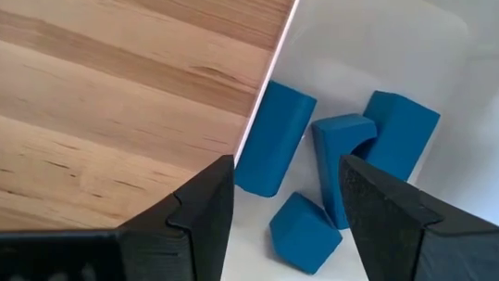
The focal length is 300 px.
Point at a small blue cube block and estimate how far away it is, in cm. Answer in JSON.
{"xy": [305, 236], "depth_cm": 17.4}
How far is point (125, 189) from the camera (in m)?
0.19
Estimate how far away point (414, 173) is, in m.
0.21
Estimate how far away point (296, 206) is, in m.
0.18
